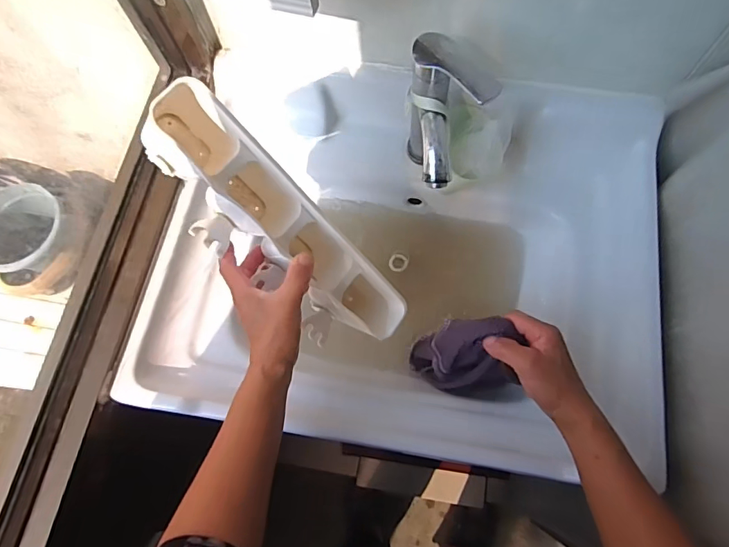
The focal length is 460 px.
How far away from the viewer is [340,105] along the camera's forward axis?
2.145ft

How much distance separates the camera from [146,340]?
553mm

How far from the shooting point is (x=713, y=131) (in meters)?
0.52

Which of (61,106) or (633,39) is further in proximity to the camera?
(61,106)

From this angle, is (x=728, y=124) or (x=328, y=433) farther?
(x=328, y=433)

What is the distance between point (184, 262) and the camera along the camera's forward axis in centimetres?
59.0

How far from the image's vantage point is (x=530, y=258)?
0.62m

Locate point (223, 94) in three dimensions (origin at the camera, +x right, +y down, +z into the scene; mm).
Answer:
(-200, -255, 667)

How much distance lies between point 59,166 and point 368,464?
3.445ft

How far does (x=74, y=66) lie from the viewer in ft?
2.55

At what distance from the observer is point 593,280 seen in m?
0.57

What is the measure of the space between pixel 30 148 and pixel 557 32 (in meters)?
1.14

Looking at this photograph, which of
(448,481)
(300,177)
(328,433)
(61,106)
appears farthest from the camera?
(448,481)

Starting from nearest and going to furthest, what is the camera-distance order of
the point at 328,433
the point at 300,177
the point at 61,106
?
1. the point at 328,433
2. the point at 300,177
3. the point at 61,106

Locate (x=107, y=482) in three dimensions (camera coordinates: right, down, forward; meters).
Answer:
(-0.340, 0.278, 0.628)

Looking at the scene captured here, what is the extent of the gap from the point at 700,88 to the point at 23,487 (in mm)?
863

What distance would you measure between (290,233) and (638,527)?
1.243 ft

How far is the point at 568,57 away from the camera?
0.55 m

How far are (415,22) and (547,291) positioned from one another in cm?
37.0

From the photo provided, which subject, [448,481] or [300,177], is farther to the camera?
[448,481]

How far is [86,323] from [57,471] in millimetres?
155

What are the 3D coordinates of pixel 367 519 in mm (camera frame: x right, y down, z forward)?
(9, 638, 1202)

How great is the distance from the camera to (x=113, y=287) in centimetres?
55.0
